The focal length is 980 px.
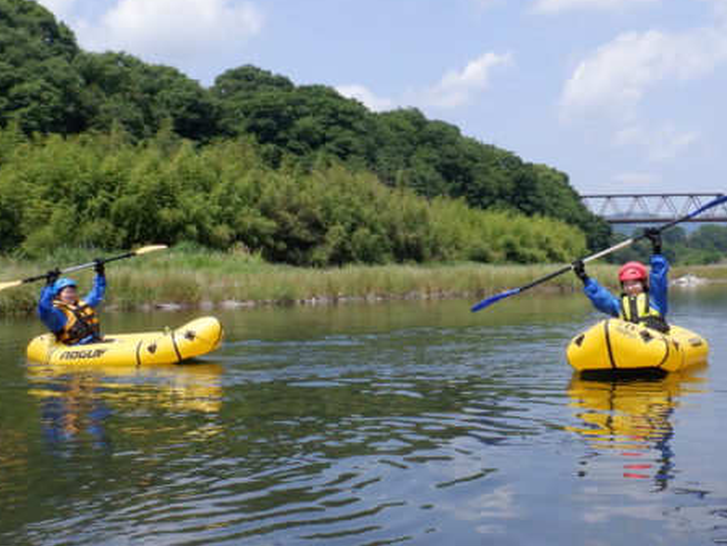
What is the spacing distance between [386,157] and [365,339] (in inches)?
2216

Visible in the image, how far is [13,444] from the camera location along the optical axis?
301 inches

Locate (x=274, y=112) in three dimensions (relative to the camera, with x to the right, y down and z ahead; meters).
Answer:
(-6.46, -11.70, 71.95)

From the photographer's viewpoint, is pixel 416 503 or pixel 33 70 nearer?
pixel 416 503

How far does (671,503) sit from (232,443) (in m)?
3.45

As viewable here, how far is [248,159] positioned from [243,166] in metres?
1.32

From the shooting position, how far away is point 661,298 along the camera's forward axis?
1145 centimetres

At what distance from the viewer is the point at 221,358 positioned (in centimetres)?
1357

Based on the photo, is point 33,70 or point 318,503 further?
point 33,70

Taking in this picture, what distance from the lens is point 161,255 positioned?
115ft

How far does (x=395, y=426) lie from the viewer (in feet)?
26.7

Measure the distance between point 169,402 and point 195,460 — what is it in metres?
2.90

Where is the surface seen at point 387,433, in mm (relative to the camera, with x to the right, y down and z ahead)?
(198, 1286, 7876)

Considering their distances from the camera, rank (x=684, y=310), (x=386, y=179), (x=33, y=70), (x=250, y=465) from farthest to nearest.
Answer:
1. (x=386, y=179)
2. (x=33, y=70)
3. (x=684, y=310)
4. (x=250, y=465)

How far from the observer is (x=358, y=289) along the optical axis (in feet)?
103

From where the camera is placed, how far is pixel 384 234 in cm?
4838

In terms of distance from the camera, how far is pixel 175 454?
7142mm

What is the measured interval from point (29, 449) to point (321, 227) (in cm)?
3841

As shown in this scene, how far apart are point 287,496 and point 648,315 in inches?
255

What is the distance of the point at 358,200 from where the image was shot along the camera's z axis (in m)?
48.1

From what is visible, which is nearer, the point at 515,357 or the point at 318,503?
the point at 318,503

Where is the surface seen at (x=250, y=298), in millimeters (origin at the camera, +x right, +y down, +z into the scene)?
(-3207, 735, 28110)

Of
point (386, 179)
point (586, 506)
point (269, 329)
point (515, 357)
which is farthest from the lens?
point (386, 179)
